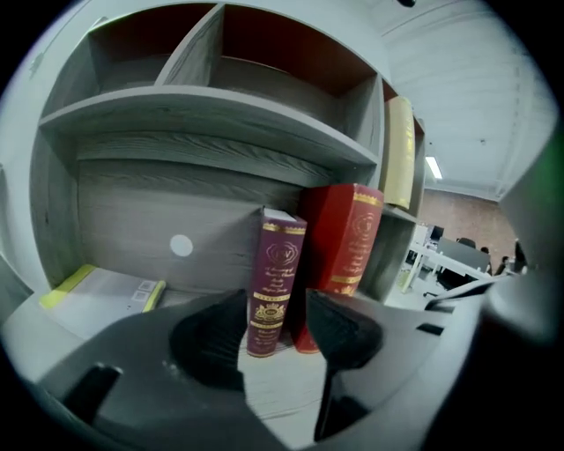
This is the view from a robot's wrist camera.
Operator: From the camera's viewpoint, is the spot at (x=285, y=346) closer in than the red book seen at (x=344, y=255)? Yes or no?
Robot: No.
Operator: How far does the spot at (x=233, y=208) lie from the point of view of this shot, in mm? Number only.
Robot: 255
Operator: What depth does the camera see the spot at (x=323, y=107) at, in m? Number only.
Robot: 0.249
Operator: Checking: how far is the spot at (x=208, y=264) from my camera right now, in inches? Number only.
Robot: 10.5
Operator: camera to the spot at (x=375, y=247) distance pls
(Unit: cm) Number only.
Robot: 39.1
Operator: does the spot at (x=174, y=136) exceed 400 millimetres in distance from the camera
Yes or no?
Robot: No.
